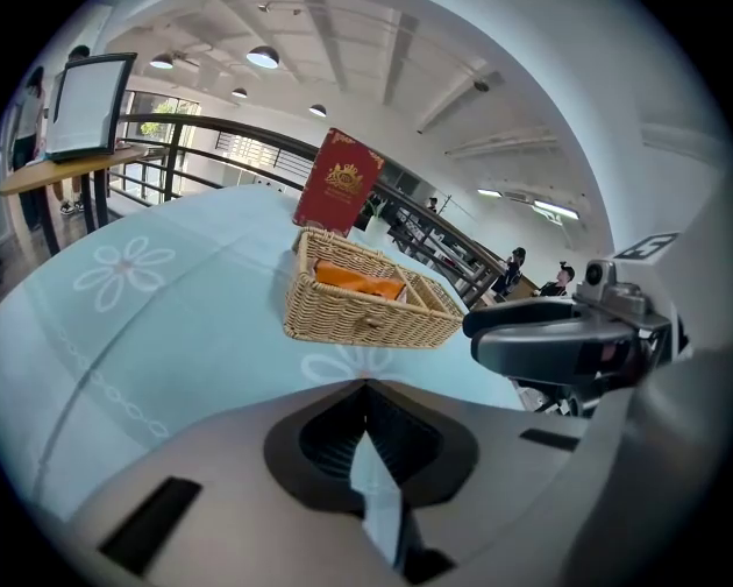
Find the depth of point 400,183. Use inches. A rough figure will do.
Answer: 200in.
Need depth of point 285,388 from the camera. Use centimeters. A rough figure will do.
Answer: Maybe 15cm.
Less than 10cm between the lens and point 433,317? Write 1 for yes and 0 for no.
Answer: 0
